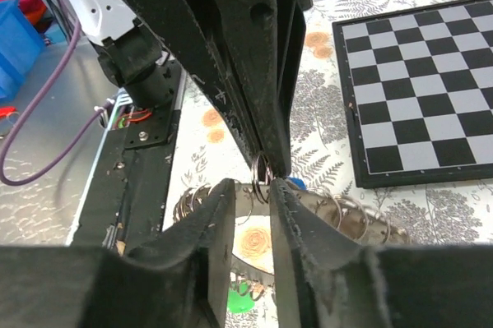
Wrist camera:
How far forward along the tool axis does the green key @ (x=239, y=300) sit relative to the gripper's fingertips? Tell me briefly.
Answer: Roughly 0.022 metres ahead of the tips.
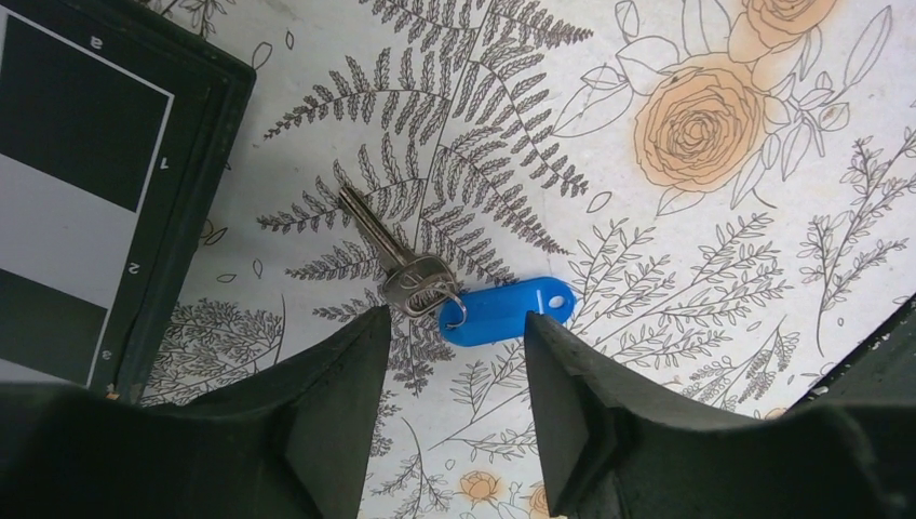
How far forward along the tool axis does the blue-tagged key @ (x=502, y=310) sit relative to the gripper's fingertips? Tell me briefly.
Answer: Roughly 0.010 metres ahead of the tips.
